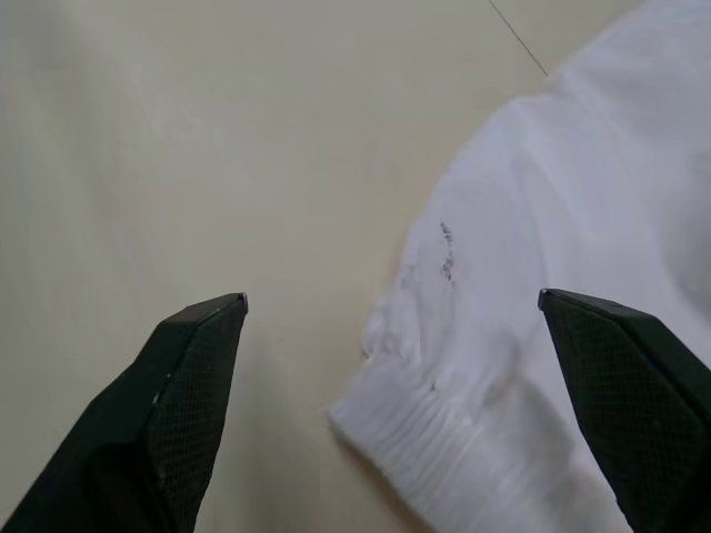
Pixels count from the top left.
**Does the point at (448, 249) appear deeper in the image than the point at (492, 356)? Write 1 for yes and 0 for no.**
1

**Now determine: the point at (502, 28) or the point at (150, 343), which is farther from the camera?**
point at (502, 28)

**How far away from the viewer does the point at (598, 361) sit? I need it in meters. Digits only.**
0.079

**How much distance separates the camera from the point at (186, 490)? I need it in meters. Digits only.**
0.066

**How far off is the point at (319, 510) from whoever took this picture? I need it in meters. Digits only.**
0.092

